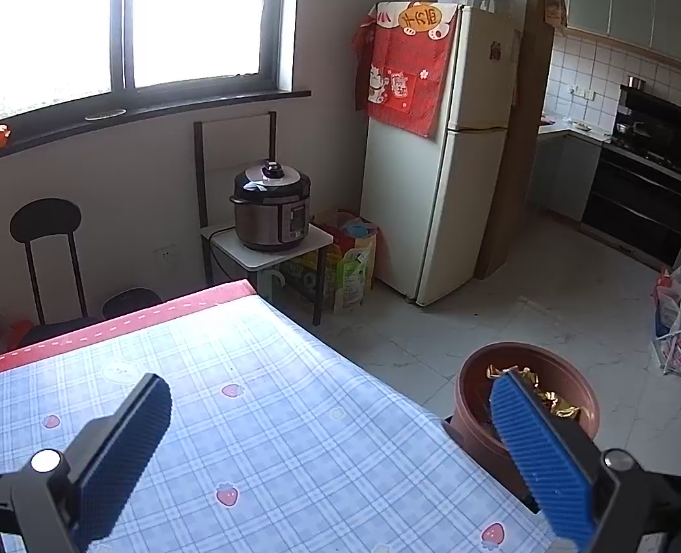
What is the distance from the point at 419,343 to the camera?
5.555ft

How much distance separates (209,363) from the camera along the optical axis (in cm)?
55.1

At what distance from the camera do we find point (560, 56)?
9.451 feet

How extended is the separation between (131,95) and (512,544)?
1591mm

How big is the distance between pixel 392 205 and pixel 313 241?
496 mm

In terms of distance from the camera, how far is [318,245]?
148.8cm

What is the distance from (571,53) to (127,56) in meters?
3.543

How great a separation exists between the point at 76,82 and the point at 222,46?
622 mm

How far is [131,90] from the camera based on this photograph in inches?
47.11

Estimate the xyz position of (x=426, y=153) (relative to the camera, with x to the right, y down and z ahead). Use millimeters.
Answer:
(354, -502, 1558)

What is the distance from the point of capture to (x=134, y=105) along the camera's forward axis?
1227 millimetres

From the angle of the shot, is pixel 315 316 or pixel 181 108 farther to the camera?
pixel 315 316

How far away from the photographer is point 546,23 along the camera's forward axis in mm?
1470

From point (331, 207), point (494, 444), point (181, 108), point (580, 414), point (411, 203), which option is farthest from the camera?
point (331, 207)

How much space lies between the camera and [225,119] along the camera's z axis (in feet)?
4.606

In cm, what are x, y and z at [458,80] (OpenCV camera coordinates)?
(44.6, -73.0, 132.9)

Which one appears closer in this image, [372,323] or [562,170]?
[372,323]

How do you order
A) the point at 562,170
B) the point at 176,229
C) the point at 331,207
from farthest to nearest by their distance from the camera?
1. the point at 562,170
2. the point at 331,207
3. the point at 176,229

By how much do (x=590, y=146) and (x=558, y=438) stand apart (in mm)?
3333

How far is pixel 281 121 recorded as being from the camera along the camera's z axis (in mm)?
1589

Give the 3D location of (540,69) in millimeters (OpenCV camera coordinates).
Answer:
(999, -1023, 1621)

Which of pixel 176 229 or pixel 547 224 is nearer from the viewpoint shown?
pixel 176 229

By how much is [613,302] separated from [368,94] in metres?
1.898
